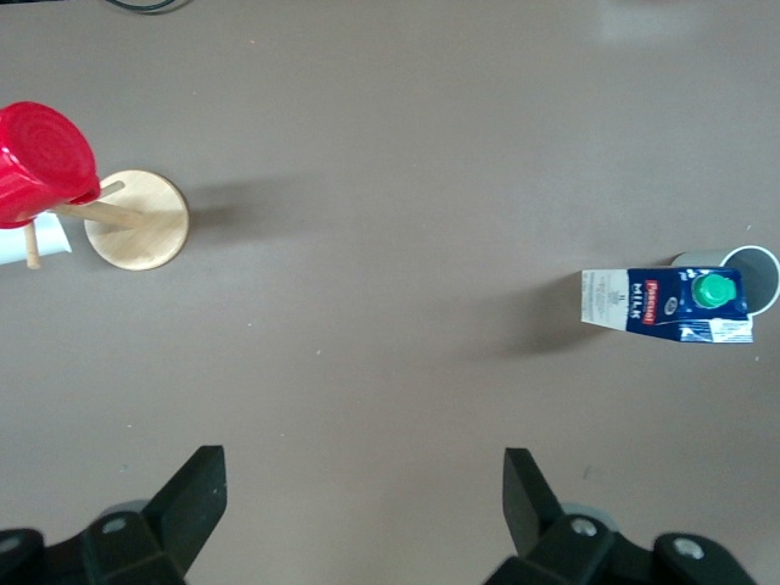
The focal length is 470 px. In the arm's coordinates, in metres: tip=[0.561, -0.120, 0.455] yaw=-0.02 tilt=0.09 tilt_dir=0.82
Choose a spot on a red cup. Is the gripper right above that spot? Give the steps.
Red cup: at (46, 157)
Going straight down, the gripper lands at: (365, 338)
Offset right in the picture ≈ -0.210 m
Offset up in the picture ≈ 0.158 m
Picture right, in the arm's axes = (cos(yaw), sin(yaw)) = (cos(-0.02), sin(-0.02)) = (1.000, -0.020)
Picture up, in the arm's axes = (-sin(yaw), cos(yaw)) = (0.020, 1.000)
Move = offset right × picture right + offset up × picture up = -0.210 × (1.000, -0.020) + 0.158 × (0.020, 1.000) = (-0.207, 0.162) m
Target = tip + move = (0.561, -0.120) + (-0.207, 0.162) = (0.354, 0.042) m
Length of the move = √((-0.207)² + 0.162²) = 0.263 m
Lined up (within 0.02 m)? 0.263 ≥ 0.02, so no
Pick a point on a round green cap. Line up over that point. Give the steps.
Round green cap: at (713, 289)
Going straight down, the gripper lands at: (365, 338)
Offset right in the picture ≈ 0.330 m
Offset up in the picture ≈ 0.059 m
Picture right, in the arm's axes = (cos(yaw), sin(yaw)) = (cos(-0.02), sin(-0.02)) = (1.000, -0.020)
Picture up, in the arm's axes = (-sin(yaw), cos(yaw)) = (0.020, 1.000)
Move = offset right × picture right + offset up × picture up = 0.330 × (1.000, -0.020) + 0.059 × (0.020, 1.000) = (0.331, 0.052) m
Target = tip + move = (0.561, -0.120) + (0.331, 0.052) = (0.892, -0.068) m
Length of the move = √(0.331² + 0.052²) = 0.335 m
Lined up already (within 0.02 m)? 0.335 ≥ 0.02, so no
